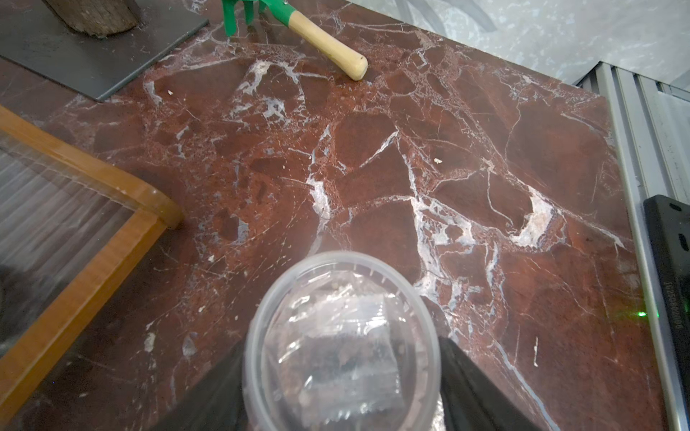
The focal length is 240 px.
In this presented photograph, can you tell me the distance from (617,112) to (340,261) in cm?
39.4

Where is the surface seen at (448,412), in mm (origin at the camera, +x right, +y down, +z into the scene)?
(36, 65, 84)

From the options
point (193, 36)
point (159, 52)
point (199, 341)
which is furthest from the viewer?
point (193, 36)

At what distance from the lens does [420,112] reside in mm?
248

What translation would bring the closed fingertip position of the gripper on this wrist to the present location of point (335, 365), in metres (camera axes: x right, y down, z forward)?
(-0.003, -0.001, -0.012)

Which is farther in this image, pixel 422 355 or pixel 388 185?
pixel 388 185

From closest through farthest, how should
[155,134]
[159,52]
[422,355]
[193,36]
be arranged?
[422,355] → [155,134] → [159,52] → [193,36]

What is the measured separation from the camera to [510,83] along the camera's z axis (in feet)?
0.950

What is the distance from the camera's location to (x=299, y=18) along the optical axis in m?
0.243

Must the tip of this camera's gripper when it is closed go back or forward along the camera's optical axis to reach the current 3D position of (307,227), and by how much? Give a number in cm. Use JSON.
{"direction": "forward", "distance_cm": 8.4}

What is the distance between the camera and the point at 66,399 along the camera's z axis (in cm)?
12.3

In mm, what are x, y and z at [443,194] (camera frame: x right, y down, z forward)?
(85, -16, 207)

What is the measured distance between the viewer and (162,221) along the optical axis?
14.5 centimetres

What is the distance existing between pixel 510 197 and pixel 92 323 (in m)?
0.310

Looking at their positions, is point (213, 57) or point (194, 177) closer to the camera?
point (194, 177)

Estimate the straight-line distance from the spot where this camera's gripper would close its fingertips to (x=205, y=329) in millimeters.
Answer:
96

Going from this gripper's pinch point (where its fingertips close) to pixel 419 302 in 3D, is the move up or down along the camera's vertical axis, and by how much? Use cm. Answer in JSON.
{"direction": "up", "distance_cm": 1.7}

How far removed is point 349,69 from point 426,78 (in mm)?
92

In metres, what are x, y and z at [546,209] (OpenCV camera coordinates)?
(0.178, -0.004, 0.213)

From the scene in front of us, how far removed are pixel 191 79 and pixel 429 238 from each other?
0.256 m

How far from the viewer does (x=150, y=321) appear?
0.142 meters

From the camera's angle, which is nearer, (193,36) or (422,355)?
(422,355)

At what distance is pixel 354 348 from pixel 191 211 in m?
0.151

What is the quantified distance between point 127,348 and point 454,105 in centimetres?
32.5

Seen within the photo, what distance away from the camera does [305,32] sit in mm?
244

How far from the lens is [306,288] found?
0.312ft

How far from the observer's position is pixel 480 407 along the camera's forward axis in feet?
0.207
